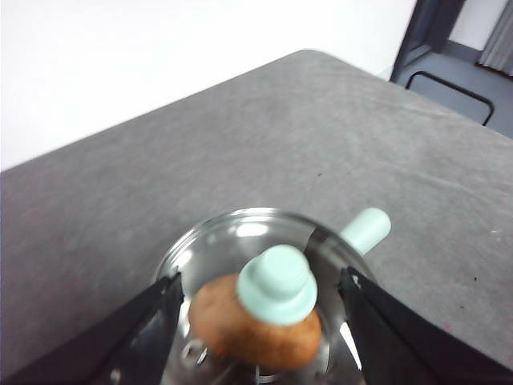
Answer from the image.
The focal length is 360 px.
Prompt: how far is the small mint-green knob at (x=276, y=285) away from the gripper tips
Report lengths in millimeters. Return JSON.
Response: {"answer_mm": 86}

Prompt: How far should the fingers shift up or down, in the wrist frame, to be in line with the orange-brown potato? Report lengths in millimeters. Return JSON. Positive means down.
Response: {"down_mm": 97}

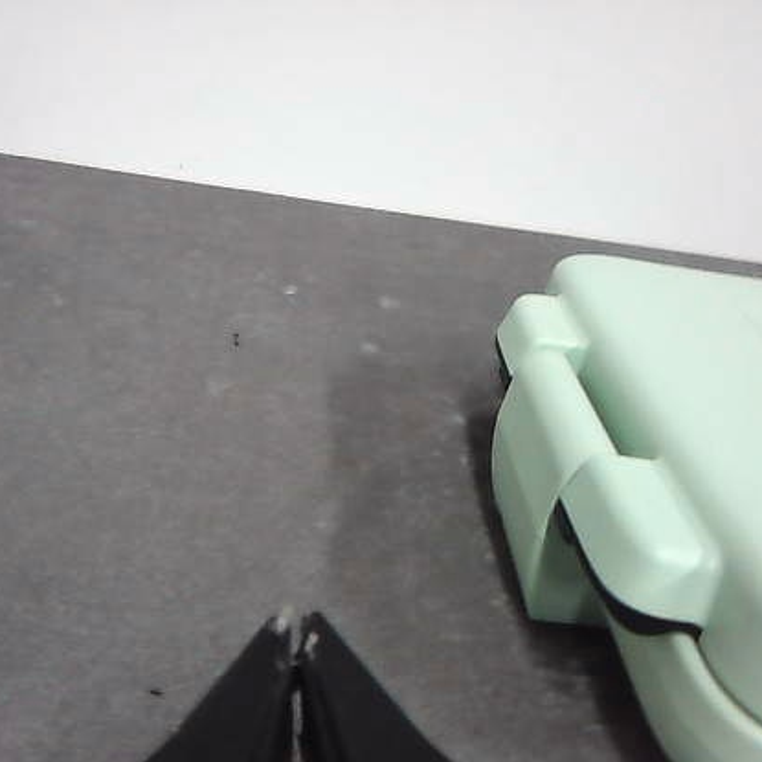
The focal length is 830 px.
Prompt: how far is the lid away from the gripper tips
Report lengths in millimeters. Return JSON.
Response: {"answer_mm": 153}

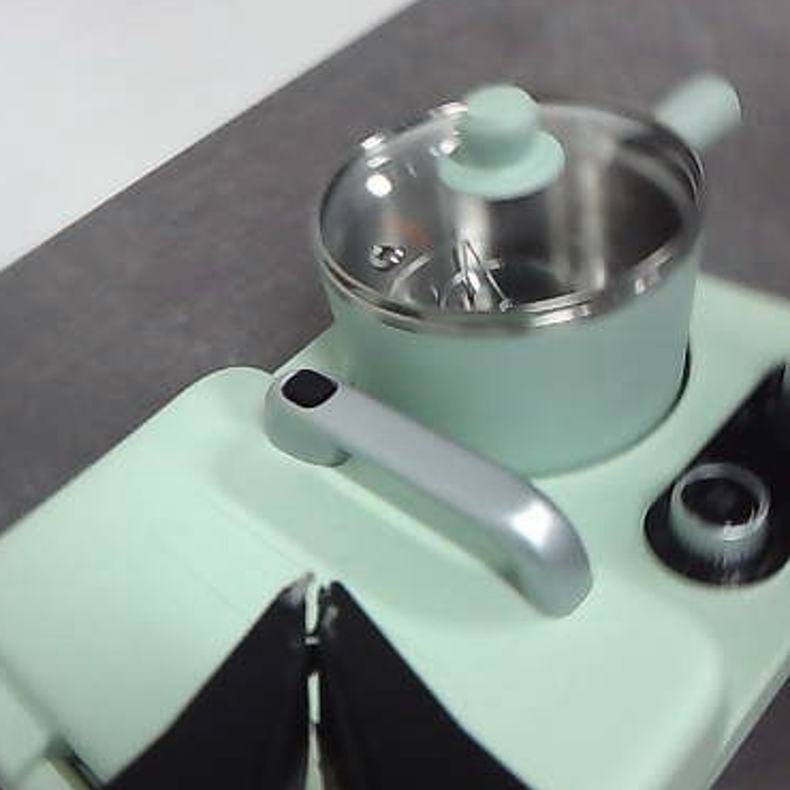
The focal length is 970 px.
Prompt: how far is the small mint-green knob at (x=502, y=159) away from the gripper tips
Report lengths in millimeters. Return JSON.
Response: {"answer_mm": 285}

